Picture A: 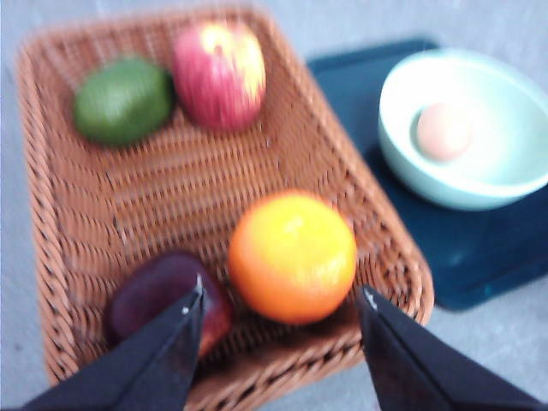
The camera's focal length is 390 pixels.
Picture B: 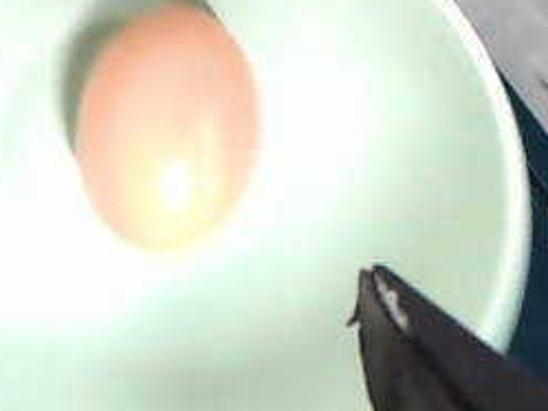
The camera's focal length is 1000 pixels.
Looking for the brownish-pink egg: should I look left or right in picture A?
Right
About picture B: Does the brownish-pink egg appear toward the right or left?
Left
